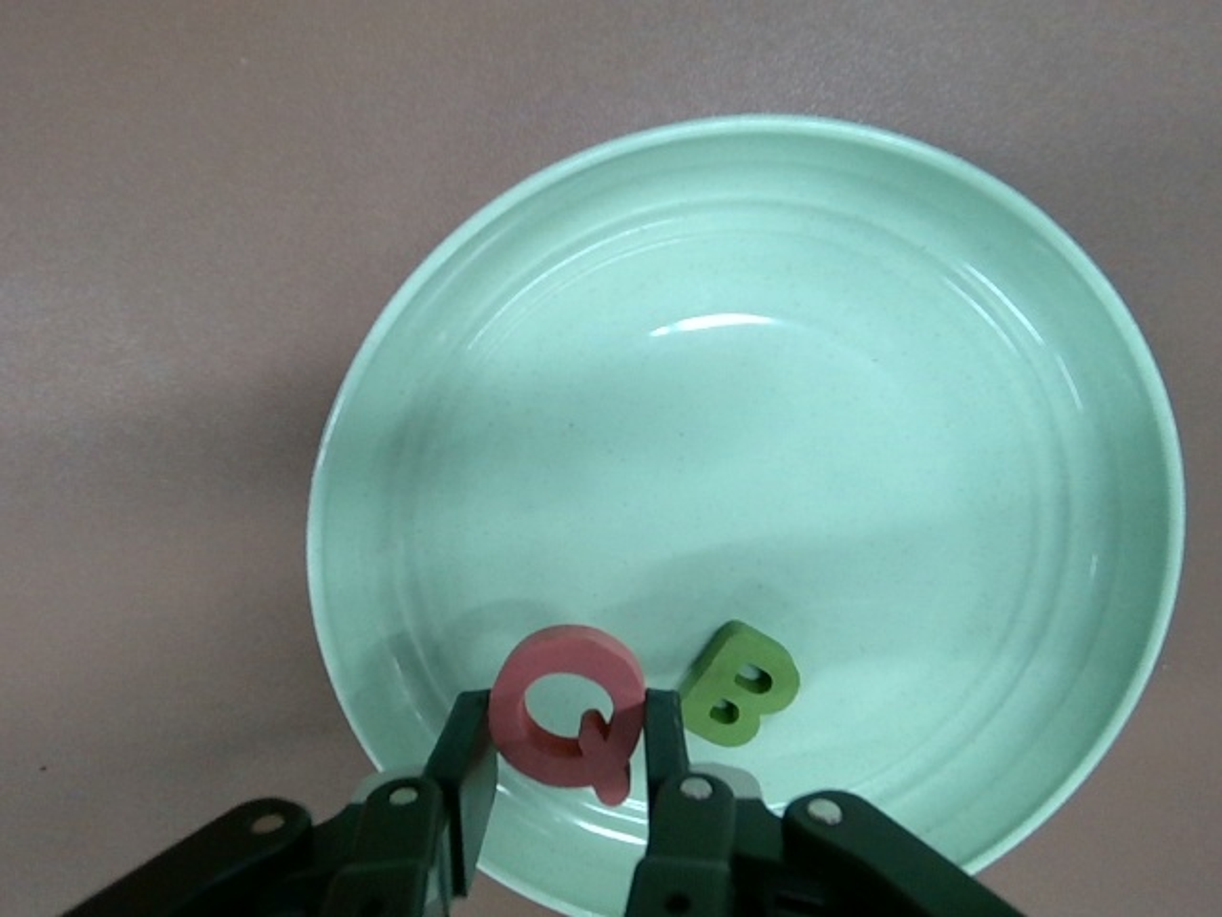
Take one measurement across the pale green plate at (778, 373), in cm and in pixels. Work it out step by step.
Physical span ≈ 18.8 cm
Opposite edges: (338, 397), (1181, 543)
Span in the image = √((1181 - 338)² + (543 - 397)²) = 856 px
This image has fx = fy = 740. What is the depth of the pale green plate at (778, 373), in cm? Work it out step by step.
Depth = focal length × physical span / span in the image = 740 × 18.8 / 856 = 16.3 cm
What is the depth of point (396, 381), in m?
0.164
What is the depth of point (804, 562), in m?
0.190
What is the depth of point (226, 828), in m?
0.107
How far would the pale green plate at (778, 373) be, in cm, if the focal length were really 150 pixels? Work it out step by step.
Depth = focal length × physical span / span in the image = 150 × 18.8 / 856 = 3.3 cm
